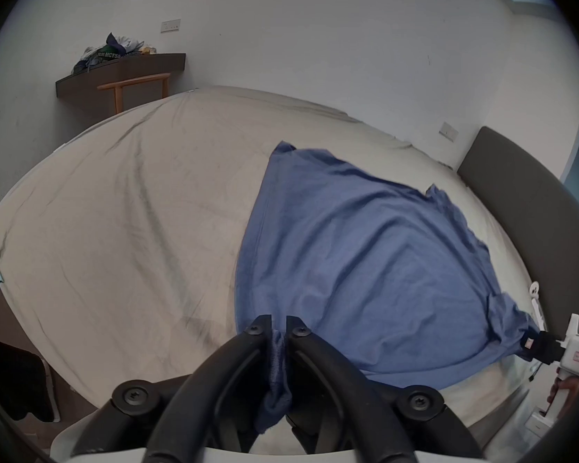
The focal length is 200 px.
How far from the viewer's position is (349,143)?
0.65m

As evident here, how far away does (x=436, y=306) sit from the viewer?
23.8 centimetres

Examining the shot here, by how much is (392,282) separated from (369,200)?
0.18 meters

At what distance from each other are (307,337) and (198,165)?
350 mm

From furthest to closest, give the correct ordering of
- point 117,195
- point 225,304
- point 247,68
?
1. point 247,68
2. point 117,195
3. point 225,304

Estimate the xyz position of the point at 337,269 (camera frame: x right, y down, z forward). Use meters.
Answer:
(0.060, 0.047, 0.239)

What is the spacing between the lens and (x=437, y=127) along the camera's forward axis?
107.8 centimetres

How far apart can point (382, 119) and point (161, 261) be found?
1.48m

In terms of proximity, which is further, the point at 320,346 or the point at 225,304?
the point at 225,304

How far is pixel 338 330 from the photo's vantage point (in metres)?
0.19

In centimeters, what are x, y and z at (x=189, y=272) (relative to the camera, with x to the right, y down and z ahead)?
(-10.6, 4.4, 19.2)

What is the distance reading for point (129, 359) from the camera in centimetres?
11.1

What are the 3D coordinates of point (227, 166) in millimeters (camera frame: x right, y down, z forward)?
(-117, -123, 348)

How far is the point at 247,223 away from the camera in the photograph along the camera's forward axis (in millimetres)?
261

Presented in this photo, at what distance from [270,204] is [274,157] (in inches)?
6.21

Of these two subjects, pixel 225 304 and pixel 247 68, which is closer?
pixel 225 304

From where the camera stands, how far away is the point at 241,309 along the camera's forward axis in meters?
0.18

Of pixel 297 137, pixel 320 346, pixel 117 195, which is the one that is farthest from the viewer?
pixel 297 137

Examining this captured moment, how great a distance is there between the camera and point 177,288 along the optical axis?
17.5 centimetres

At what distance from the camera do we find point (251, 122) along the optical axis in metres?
0.56

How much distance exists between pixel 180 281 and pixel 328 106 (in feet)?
4.49

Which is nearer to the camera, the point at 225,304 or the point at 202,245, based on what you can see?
the point at 225,304

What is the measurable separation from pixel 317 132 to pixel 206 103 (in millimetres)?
470
